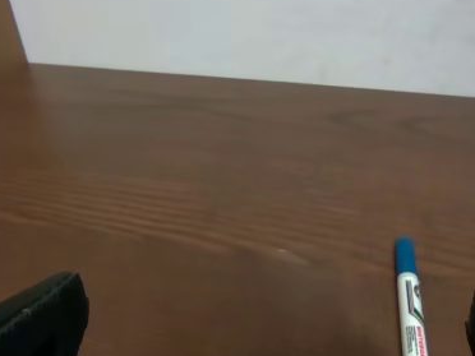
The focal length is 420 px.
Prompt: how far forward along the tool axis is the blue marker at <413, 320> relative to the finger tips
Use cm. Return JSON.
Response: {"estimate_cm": 11.7}

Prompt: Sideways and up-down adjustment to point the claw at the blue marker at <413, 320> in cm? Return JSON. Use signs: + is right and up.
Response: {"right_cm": 8.8, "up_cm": -14.1}

